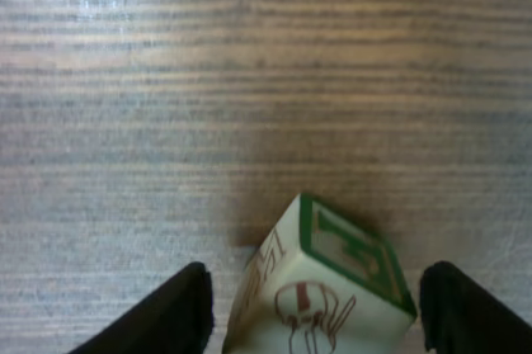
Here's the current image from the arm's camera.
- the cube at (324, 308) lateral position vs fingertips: 1 millimeter to the right.
